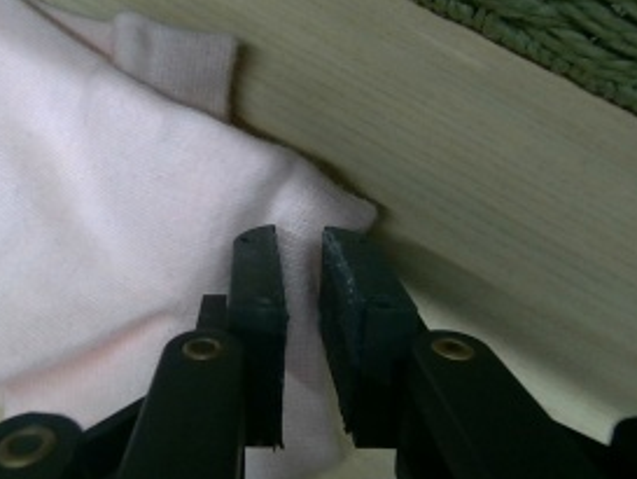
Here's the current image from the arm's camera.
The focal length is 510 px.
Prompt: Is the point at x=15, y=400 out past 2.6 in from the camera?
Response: yes

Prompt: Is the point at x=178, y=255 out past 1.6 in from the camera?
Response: yes

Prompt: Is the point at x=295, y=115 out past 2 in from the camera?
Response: yes

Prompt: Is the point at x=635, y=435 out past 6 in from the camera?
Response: no

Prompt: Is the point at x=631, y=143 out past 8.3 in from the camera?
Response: no

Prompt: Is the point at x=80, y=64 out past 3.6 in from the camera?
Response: yes

